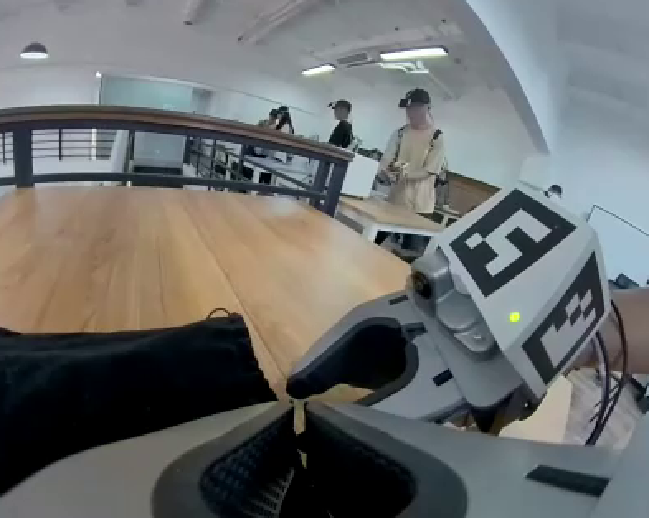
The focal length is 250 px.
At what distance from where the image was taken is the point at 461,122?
3.862 m

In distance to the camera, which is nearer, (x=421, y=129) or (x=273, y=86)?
(x=421, y=129)

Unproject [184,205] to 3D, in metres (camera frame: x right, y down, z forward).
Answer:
(-0.349, -0.141, 0.566)

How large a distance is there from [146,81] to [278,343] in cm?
654.0

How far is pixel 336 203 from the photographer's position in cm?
123.3

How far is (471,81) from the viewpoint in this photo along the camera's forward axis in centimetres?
350.7

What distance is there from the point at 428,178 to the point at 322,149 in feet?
3.827

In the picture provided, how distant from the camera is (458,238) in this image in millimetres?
142

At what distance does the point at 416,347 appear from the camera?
141 millimetres

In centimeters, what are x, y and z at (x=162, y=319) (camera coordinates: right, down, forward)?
(-17.0, 6.2, 22.6)

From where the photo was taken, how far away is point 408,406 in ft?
0.373

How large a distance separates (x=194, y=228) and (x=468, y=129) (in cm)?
480.9

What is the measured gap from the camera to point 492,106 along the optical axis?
3.412m

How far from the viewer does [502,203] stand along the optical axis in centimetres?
12.8

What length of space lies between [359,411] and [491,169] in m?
4.654

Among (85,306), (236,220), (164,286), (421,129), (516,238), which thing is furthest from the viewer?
(421,129)

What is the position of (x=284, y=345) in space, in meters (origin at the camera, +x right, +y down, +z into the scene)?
(-0.041, 0.092, 0.253)

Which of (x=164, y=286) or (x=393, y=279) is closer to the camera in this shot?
(x=164, y=286)

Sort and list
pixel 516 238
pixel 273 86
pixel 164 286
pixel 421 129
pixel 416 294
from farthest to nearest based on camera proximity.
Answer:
pixel 273 86 → pixel 421 129 → pixel 164 286 → pixel 416 294 → pixel 516 238

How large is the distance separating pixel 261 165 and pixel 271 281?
5.843ft

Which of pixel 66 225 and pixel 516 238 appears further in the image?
pixel 66 225

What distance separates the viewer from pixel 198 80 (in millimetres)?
4381

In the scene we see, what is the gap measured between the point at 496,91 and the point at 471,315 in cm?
502.6
